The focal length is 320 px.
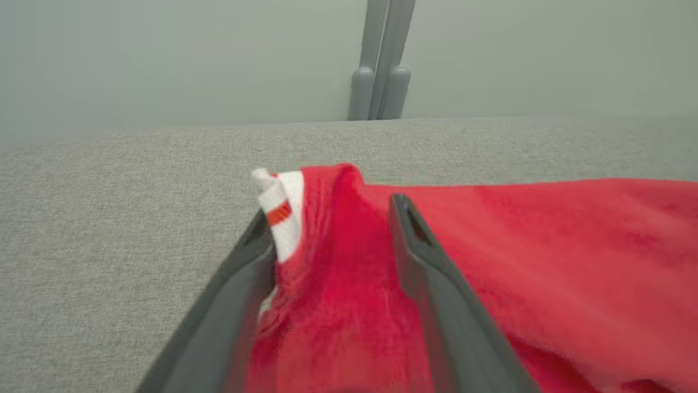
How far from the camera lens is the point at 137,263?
0.172 meters

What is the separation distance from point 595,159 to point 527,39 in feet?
1.333

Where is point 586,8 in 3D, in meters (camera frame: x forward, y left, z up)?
(0.541, -0.410, 0.324)

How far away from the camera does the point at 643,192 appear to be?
0.171 m

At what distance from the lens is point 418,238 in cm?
9.1

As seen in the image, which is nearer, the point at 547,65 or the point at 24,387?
the point at 24,387

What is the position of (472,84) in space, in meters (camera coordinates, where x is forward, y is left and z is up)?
(0.628, -0.242, 0.222)

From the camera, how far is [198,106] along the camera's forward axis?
1.798 ft

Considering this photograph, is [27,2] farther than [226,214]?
Yes

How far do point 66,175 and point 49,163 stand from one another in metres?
0.027

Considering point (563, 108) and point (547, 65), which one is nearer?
point (547, 65)

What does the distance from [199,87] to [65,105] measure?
22.8 cm

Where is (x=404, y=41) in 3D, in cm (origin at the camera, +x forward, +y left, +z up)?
(53.3, -9.4, 26.3)

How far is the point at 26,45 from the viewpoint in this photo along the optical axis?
403 mm

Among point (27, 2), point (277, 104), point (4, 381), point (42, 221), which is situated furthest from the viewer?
point (277, 104)

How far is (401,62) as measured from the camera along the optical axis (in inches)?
22.33

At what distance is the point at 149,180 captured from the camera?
0.212m

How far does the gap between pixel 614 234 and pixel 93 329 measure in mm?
265

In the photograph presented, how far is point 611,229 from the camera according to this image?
162 mm

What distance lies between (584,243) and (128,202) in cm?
26.4

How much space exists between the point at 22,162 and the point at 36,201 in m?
0.061

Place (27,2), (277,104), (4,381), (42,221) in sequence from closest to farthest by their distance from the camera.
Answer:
(4,381) → (42,221) → (27,2) → (277,104)

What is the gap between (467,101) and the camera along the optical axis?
0.665 metres
